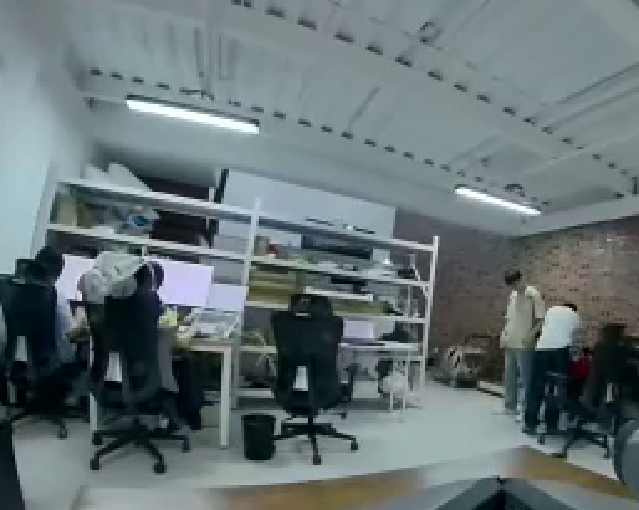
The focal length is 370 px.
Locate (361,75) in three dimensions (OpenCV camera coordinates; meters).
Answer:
(0.223, -1.263, 2.614)

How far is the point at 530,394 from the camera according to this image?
9.658 feet

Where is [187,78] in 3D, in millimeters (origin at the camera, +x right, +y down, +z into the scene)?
(-1321, -1607, 3655)

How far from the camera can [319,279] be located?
4.230m

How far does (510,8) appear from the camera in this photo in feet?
5.855

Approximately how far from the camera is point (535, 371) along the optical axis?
2918 mm

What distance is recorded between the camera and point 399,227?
6.762 m

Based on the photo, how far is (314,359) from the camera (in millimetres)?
2529

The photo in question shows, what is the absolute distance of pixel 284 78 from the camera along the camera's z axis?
10.920 ft

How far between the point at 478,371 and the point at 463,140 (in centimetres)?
324.5

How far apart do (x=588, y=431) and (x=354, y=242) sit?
306.9 cm

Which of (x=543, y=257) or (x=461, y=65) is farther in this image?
(x=543, y=257)

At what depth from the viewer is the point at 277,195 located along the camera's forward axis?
6.448 m

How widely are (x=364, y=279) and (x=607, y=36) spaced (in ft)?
10.376

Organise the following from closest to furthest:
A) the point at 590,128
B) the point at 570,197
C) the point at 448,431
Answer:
the point at 590,128
the point at 448,431
the point at 570,197

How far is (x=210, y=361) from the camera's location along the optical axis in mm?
3594

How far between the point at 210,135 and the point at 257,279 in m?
1.685

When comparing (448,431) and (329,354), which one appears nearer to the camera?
(329,354)

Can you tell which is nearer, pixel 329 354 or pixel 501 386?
pixel 329 354

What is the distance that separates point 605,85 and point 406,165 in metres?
2.455

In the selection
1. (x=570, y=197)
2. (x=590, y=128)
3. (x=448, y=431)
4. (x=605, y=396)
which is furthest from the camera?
(x=570, y=197)

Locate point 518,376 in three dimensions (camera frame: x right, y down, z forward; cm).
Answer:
(198.9, 131.7, 342.4)

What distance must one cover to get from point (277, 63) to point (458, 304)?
179.97 inches
